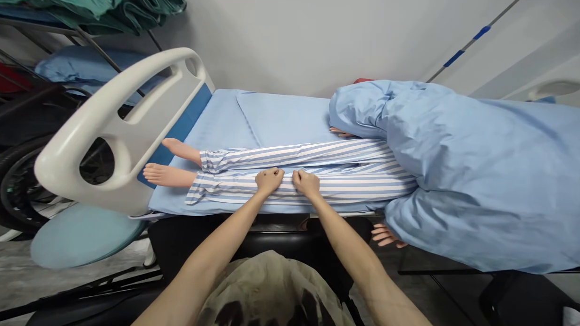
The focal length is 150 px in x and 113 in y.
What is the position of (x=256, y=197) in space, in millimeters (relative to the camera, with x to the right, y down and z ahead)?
(-85, 118, 383)

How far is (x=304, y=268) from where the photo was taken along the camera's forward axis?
415 mm

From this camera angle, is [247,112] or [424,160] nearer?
[424,160]

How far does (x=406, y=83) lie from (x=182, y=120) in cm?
92.0

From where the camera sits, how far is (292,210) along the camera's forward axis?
51.7 cm

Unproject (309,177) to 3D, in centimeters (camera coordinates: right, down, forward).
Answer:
(5.8, 5.9, 42.9)

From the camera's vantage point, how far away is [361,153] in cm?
59.5

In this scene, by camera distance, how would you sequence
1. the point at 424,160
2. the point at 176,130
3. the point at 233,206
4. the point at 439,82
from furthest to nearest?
the point at 439,82 > the point at 176,130 > the point at 233,206 > the point at 424,160

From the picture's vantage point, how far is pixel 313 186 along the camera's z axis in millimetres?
429

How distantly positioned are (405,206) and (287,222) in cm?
76.0

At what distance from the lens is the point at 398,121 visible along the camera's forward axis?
45.4 centimetres

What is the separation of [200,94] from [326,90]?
0.957 m

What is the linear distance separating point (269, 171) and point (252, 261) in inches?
13.16

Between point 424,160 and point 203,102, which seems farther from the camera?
point 203,102

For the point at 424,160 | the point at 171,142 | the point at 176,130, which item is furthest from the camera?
the point at 176,130

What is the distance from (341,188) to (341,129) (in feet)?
1.407

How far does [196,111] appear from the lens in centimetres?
72.2

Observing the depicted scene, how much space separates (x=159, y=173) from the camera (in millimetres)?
410

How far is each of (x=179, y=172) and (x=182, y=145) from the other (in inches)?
4.35

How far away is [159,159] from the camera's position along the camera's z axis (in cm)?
52.0

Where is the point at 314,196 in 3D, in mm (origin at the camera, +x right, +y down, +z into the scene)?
(70, 125, 412)

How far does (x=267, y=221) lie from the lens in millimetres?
1043
